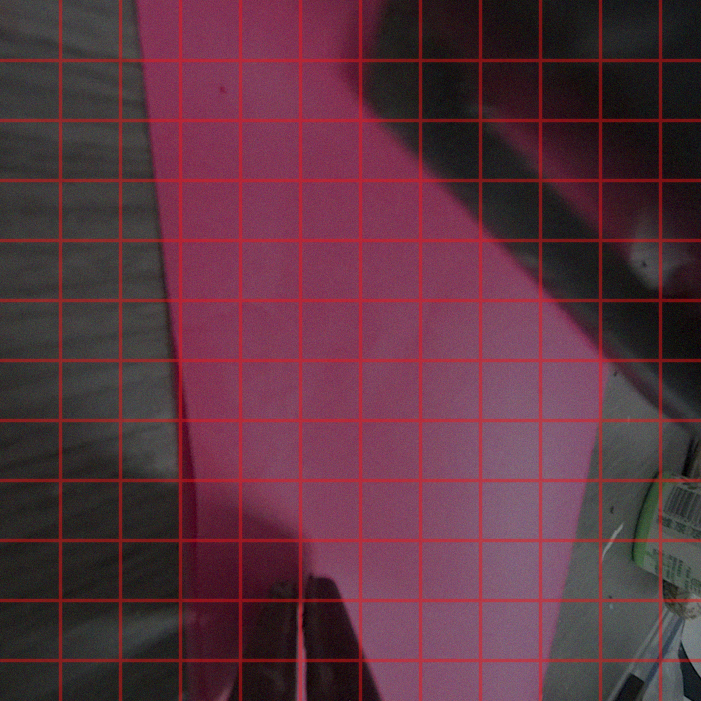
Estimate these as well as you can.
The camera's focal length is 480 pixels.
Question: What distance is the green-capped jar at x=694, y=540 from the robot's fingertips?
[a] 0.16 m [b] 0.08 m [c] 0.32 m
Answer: c

